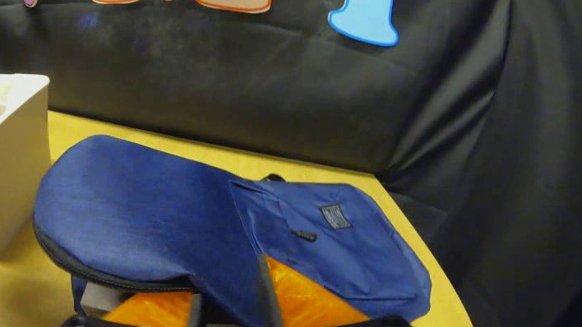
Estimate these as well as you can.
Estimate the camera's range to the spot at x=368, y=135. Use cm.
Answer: 65
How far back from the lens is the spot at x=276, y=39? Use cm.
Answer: 49
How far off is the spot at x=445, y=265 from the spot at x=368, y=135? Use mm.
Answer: 620
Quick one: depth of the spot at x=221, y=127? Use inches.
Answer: 23
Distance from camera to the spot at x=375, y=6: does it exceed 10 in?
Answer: Yes.
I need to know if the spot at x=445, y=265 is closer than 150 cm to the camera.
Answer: Yes.
